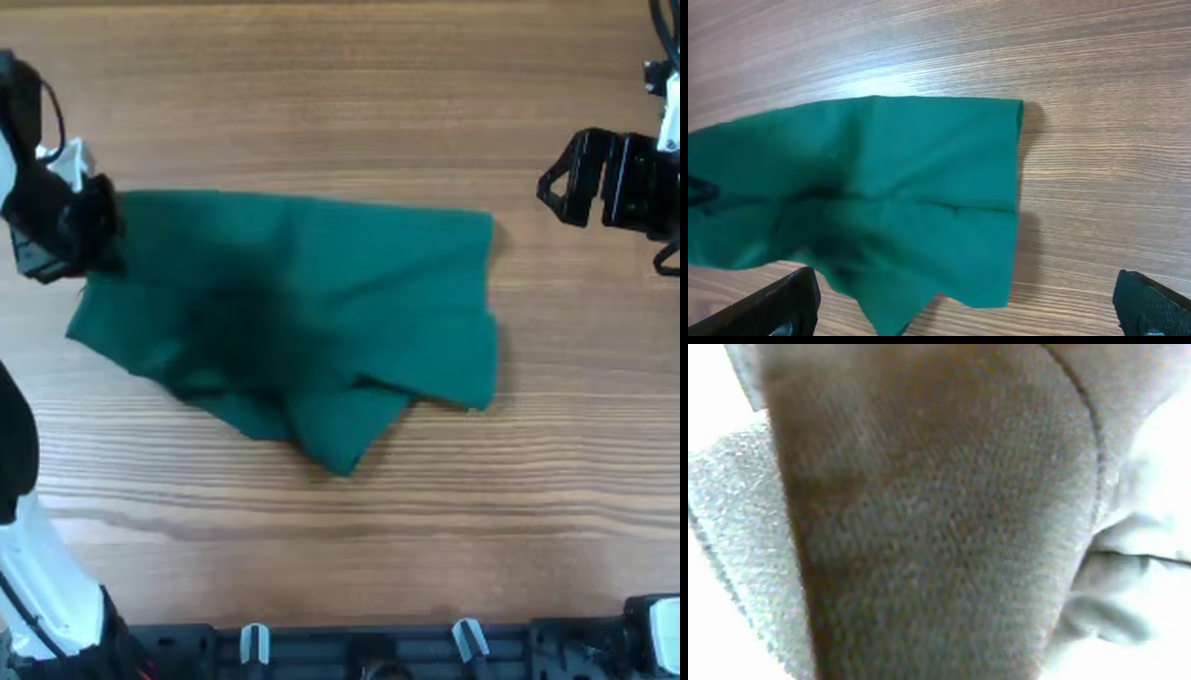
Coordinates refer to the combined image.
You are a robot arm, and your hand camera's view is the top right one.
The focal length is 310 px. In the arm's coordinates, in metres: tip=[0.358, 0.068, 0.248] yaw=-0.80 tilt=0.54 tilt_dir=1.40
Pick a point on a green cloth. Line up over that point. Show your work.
Green cloth: pixel (862, 191)
Spot straight below the gripper: (1053, 202)
Gap right in the picture ≈ -0.257 m
Gap up in the picture ≈ 0.005 m
Picture right, in the arm's axes = (cos(yaw), sin(yaw)) = (cos(-0.80), sin(-0.80)) = (0.697, -0.717)
Picture up, in the arm's axes = (-sin(yaw), cos(yaw)) = (0.717, 0.697)
Move = gap right × picture right + gap up × picture up = -0.257 × (0.697, -0.717) + 0.005 × (0.717, 0.697) = (-0.176, 0.188) m
New position = tip + move = (0.358, 0.068) + (-0.176, 0.188) = (0.182, 0.256) m
Distance to move = √((-0.176)² + 0.188²) = 0.258 m
Lined up before the move (within 0.02 m)? 0.258 ≥ 0.02, so no
